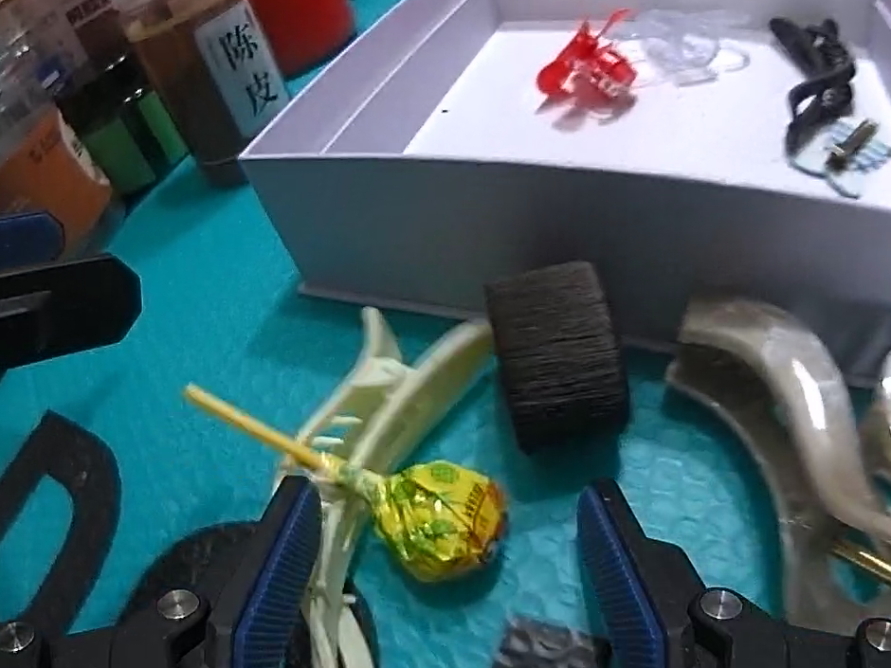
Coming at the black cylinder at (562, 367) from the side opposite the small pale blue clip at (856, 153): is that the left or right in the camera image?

left

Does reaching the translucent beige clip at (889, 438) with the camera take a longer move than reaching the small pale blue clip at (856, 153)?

no

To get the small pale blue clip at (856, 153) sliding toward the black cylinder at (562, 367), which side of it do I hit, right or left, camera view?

right

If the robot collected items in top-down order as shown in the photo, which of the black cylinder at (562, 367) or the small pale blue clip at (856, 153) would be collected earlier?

the small pale blue clip

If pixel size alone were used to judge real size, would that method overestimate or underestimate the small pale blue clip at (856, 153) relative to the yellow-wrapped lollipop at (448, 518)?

underestimate

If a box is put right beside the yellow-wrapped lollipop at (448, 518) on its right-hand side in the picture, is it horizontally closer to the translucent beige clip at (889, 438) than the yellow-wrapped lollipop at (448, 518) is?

yes

